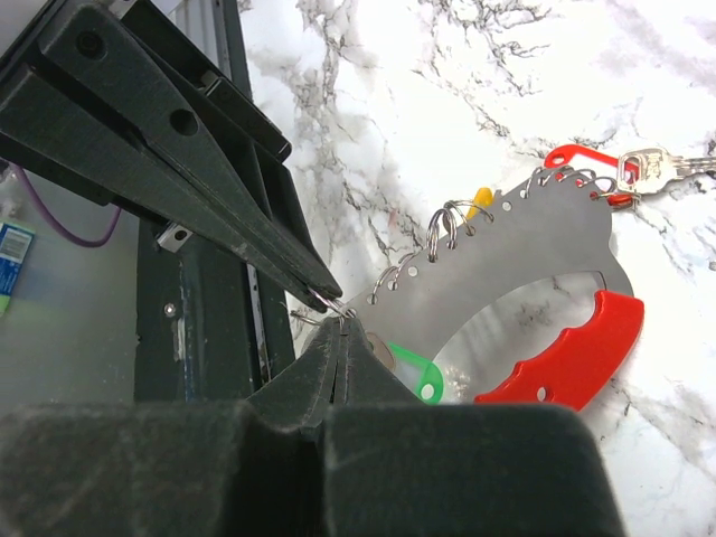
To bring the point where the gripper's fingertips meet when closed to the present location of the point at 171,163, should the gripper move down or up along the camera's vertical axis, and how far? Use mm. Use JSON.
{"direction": "up", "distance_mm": 56}

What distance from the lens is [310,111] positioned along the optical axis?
0.360 meters

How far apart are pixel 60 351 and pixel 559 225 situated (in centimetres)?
48.1

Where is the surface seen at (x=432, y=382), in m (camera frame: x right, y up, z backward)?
(0.027, -0.042, -0.165)

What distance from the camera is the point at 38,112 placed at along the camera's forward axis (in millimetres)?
132

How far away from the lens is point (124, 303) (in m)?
0.408

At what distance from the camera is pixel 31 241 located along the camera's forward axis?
0.593 meters

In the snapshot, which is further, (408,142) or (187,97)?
(408,142)

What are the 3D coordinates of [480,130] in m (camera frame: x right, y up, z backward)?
(0.072, 0.084, -0.263)

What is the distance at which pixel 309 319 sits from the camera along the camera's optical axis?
282 mm

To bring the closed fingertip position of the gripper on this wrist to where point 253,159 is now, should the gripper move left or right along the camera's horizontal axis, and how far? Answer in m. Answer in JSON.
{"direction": "left", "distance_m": 0.039}

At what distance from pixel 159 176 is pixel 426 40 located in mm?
242

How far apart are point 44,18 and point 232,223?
0.084m

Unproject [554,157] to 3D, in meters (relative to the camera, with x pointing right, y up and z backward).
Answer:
(0.102, 0.060, -0.230)

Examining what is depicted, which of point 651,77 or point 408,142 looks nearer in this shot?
point 651,77

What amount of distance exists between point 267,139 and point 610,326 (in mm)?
165

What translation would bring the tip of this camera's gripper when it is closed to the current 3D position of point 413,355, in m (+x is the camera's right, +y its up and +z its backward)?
(0.026, -0.012, -0.017)

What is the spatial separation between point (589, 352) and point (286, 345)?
0.182 meters

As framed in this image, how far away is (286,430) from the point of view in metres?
0.042

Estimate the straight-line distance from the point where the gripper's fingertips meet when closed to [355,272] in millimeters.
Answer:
129

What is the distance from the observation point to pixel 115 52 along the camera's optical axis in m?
0.133

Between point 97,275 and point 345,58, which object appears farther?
point 97,275

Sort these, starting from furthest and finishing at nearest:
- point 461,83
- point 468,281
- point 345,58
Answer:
point 345,58 > point 461,83 > point 468,281

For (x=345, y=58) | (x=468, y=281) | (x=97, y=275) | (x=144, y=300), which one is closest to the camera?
(x=468, y=281)

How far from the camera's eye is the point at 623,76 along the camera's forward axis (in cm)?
22.6

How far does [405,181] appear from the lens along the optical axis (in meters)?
0.280

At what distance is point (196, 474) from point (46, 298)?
59.4 cm
